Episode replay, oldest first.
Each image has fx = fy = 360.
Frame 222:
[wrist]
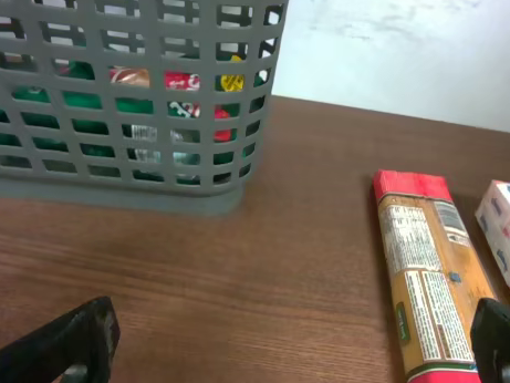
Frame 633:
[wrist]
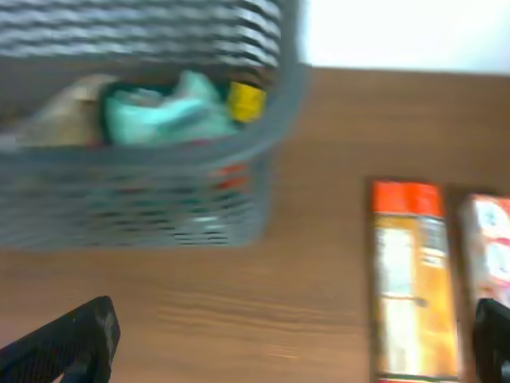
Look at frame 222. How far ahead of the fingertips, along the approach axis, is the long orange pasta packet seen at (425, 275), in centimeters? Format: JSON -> {"value_cm": 15.7}
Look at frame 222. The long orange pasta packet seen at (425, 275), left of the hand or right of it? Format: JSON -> {"value": "right"}
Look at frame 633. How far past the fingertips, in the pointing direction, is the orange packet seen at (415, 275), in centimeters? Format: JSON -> {"value_cm": 25.7}
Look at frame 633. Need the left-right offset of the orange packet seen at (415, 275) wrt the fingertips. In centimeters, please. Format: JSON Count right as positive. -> {"right_cm": 13.5}
